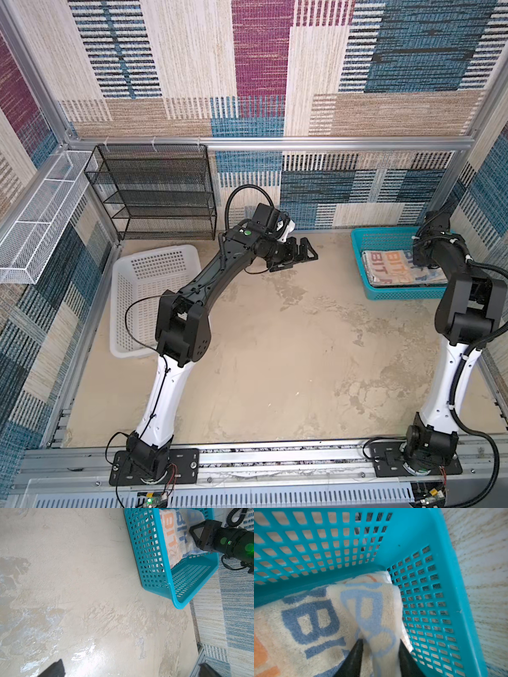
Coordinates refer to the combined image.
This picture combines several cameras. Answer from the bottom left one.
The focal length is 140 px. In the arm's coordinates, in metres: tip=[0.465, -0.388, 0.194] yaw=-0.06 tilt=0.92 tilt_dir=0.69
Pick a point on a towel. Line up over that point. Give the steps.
Towel: pixel (174, 534)
Spot straight below the gripper: (52, 635)
Gap right in the image ≈ 0.282 m
Gap up in the image ≈ 0.229 m
Image right, in the arm's axes = (cos(yaw), sin(yaw)) = (cos(-0.06), sin(-0.06)) = (0.998, -0.060)
Image up, in the arm's axes = (-sin(yaw), cos(yaw)) = (0.060, 0.998)
Move = gap right × image right + gap up × image up = 0.282 × (0.998, -0.060) + 0.229 × (0.060, 0.998) = (0.295, 0.212) m
Goal = tip + move = (0.465, -0.388) + (0.295, 0.212) = (0.760, -0.176) m
Length of the move = √(0.295² + 0.212²) = 0.363 m
Lined up before the move (within 0.02 m)? 0.363 ≥ 0.02, so no
